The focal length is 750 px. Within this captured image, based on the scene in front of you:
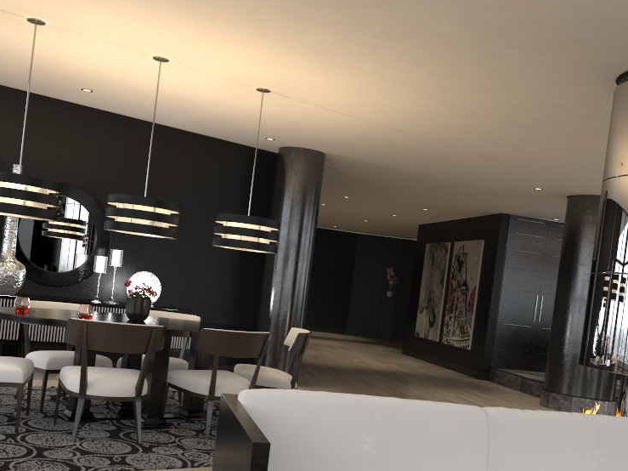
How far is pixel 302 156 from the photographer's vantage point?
8.68 meters

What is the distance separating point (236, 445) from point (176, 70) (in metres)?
4.34

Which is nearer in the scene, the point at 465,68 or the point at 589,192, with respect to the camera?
the point at 465,68

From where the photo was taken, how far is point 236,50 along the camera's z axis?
535cm

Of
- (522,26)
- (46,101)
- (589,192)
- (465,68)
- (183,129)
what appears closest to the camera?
(522,26)

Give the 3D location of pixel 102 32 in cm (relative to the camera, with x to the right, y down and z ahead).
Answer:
(-145, -138, 536)

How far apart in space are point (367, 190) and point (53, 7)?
23.1 ft

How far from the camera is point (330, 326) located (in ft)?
65.2

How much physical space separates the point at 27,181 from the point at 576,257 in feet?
22.3

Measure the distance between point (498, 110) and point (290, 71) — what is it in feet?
5.49

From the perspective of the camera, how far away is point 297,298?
8.61m

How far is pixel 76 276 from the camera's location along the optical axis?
783 centimetres

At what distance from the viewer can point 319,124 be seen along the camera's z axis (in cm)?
735

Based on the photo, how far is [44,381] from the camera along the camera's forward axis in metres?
5.50

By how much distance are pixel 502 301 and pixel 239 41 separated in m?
8.15

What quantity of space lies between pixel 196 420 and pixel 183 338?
6.89 feet

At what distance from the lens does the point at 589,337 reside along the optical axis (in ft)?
15.1

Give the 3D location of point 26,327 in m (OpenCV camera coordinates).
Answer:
(-2.26, 0.73, 5.94)

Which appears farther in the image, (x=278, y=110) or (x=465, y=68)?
(x=278, y=110)

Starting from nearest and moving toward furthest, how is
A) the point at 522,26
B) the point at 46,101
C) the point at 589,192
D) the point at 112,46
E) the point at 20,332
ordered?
the point at 522,26 → the point at 112,46 → the point at 20,332 → the point at 46,101 → the point at 589,192

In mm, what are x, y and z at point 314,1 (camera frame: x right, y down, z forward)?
(8, -1273, 4251)

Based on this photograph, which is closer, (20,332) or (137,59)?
(137,59)

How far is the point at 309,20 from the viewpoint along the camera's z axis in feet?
15.0
